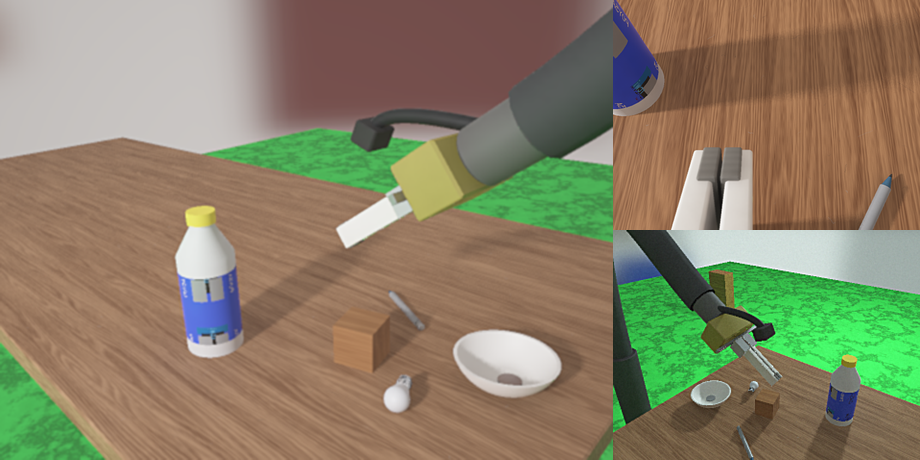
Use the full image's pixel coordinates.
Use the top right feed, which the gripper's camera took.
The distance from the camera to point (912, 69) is 25.0 centimeters.
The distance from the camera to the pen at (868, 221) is 19.2 centimeters.
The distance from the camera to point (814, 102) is 23.8 centimeters.
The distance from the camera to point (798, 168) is 21.5 centimeters.
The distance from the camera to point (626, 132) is 22.7 centimeters.
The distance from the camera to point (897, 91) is 24.1 centimeters.
